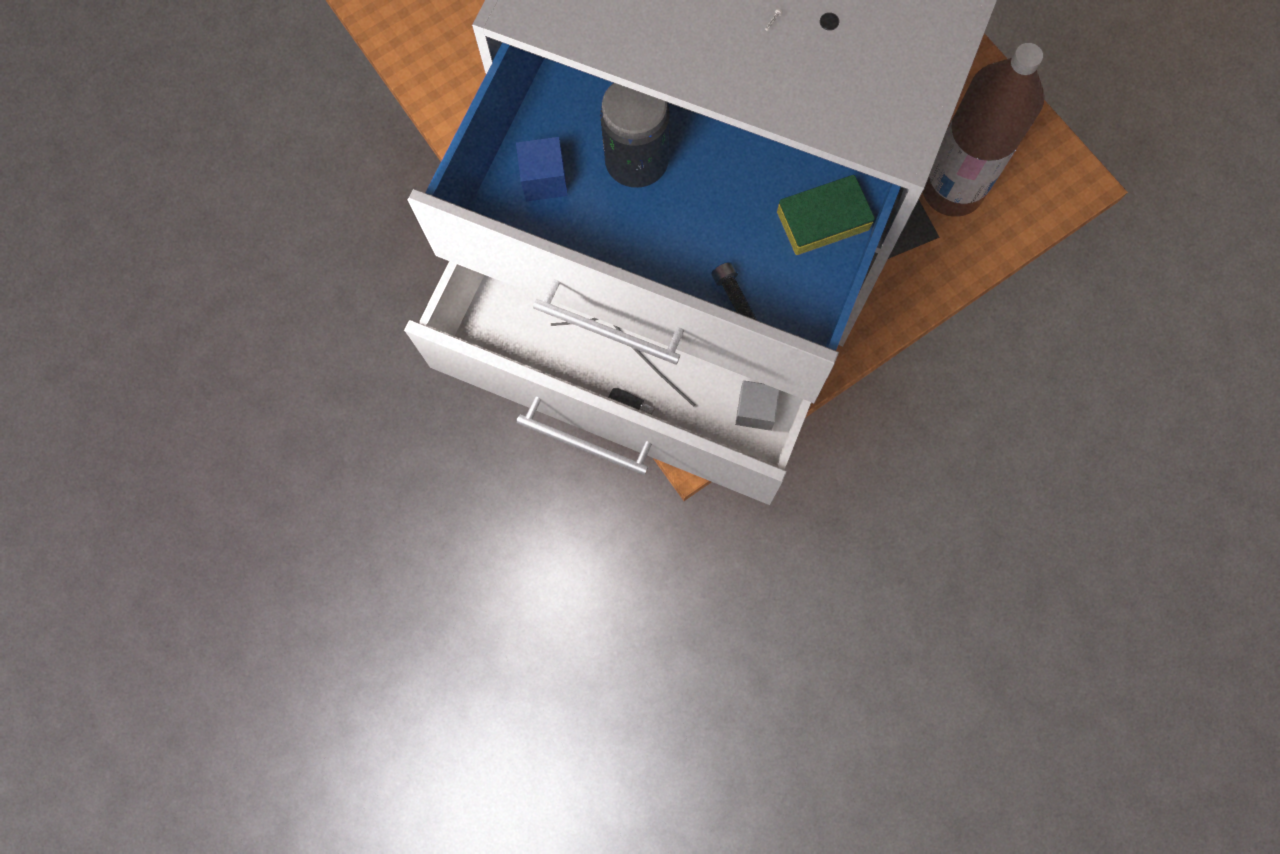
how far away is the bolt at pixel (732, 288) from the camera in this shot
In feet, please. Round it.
4 feet.
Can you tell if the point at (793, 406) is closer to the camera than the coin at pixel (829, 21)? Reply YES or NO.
NO.
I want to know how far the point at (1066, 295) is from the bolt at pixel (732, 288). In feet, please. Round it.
4 feet.
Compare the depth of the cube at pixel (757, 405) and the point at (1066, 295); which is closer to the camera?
The cube at pixel (757, 405).
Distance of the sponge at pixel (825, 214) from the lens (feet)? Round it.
4 feet.
